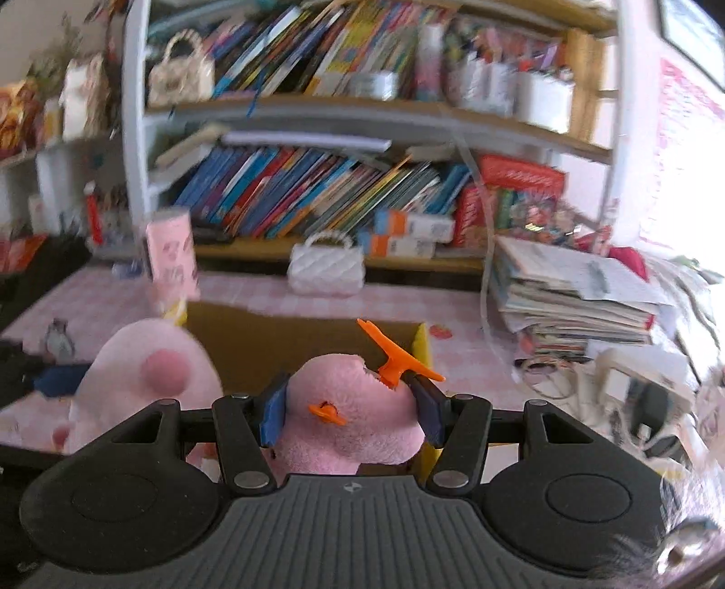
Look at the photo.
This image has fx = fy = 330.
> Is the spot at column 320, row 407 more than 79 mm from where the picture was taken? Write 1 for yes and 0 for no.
1
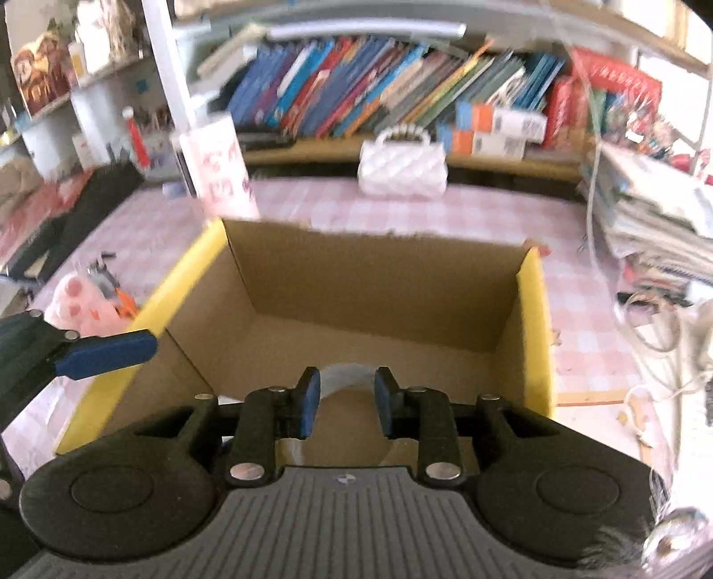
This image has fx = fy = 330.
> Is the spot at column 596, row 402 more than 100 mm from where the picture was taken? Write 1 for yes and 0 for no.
1
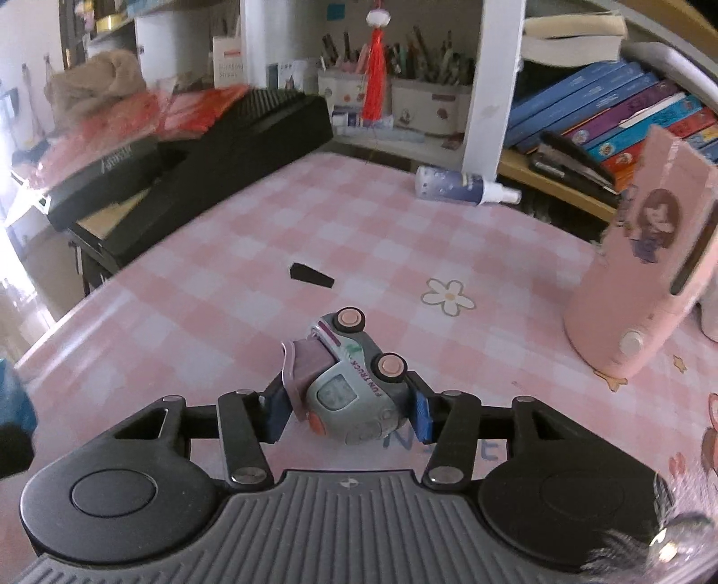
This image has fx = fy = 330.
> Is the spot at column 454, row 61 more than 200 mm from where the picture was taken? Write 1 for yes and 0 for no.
1
